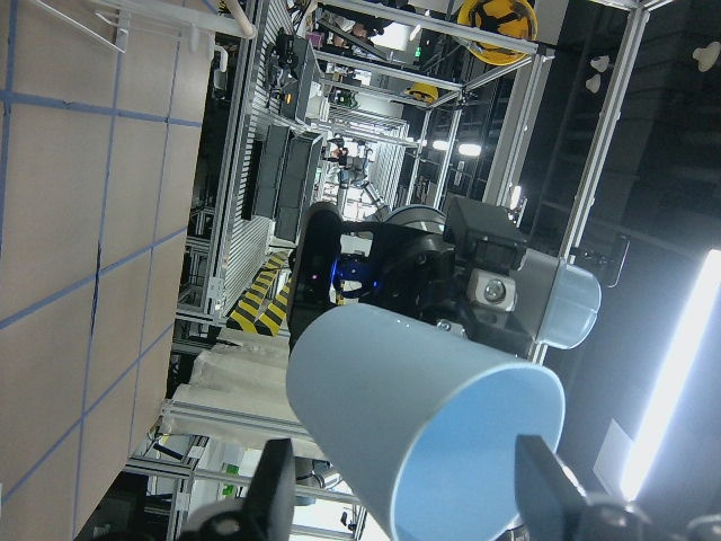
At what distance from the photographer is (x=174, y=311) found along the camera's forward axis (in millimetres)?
1280

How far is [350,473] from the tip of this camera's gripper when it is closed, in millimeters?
19

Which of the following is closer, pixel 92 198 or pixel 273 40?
pixel 92 198

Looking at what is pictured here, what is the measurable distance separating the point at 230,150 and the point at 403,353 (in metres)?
1.758

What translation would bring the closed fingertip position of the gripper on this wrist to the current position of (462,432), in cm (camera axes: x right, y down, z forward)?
(2.6, 0.5, 4.5)

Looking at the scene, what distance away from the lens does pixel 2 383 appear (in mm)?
592

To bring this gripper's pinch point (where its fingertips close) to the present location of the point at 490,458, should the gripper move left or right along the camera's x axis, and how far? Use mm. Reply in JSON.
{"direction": "right", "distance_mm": 37}

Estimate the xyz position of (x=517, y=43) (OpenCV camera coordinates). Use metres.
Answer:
(0.525, -0.782, 1.780)

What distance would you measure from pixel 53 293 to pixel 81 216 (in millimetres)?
109

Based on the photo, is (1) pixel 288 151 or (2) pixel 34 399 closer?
(2) pixel 34 399

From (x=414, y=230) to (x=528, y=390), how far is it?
0.475 feet

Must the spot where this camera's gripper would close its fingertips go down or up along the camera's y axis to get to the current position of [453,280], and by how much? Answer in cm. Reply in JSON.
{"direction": "up", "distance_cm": 5.4}

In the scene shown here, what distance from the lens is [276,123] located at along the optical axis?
7.392 ft

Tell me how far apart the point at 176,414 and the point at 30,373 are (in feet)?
2.600

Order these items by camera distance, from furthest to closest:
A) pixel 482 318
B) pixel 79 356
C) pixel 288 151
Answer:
pixel 288 151 > pixel 79 356 > pixel 482 318

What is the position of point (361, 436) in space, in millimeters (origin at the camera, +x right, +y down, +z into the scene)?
(-1, 52, 164)

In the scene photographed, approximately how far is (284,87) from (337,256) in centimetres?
204.9

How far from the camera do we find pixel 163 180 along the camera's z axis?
3.310 feet

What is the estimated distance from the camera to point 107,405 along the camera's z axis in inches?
37.17

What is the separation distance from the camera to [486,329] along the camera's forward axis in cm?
23.3

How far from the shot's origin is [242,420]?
1.533 metres

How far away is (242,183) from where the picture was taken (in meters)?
1.958

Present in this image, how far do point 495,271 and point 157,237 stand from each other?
0.927 metres

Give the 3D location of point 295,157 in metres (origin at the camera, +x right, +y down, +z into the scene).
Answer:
(-0.274, -0.466, 2.110)

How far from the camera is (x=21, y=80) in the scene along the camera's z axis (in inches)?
20.26

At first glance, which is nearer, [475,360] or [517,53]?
[475,360]

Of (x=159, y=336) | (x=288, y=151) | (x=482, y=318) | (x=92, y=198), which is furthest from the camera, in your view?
(x=288, y=151)
